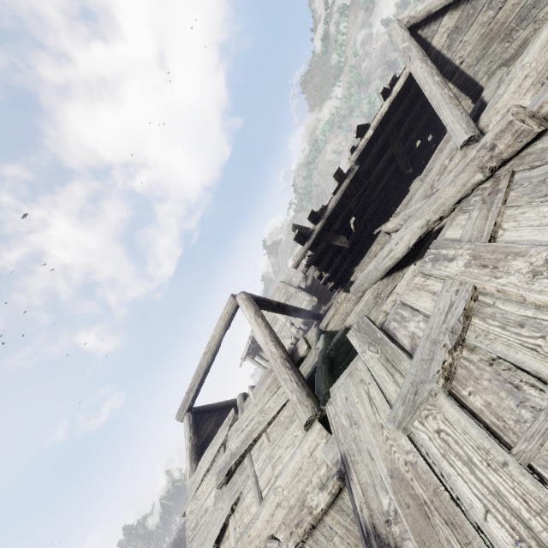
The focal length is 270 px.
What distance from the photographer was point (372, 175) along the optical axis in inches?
391

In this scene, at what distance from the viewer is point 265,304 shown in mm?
9562

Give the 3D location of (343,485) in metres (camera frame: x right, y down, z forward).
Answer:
(1.07, 3.26, 4.22)

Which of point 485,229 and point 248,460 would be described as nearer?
point 485,229

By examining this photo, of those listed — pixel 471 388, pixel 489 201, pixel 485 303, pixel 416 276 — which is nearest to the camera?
pixel 471 388

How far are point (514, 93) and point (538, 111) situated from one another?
10.2 feet

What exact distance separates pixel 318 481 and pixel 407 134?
1113cm

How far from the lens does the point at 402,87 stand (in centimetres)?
859

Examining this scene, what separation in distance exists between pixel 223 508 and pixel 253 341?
58.4 ft

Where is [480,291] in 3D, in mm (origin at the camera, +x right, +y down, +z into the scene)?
(2087, 177, 2766)

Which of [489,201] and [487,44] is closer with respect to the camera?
[489,201]

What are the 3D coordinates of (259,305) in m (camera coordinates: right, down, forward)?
(-0.48, 1.07, 9.40)

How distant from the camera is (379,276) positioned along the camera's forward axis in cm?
616

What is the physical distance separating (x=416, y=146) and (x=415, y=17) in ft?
12.6

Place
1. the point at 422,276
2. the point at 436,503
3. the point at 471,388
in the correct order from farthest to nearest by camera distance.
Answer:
the point at 422,276 > the point at 471,388 > the point at 436,503

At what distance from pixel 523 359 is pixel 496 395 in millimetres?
343

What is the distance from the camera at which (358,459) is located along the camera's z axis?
3068 millimetres

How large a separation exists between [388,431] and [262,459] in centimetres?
337

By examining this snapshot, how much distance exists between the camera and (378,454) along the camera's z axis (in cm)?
281

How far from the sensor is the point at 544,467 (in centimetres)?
162

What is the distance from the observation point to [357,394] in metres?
3.73

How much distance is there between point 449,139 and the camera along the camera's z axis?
31.6ft
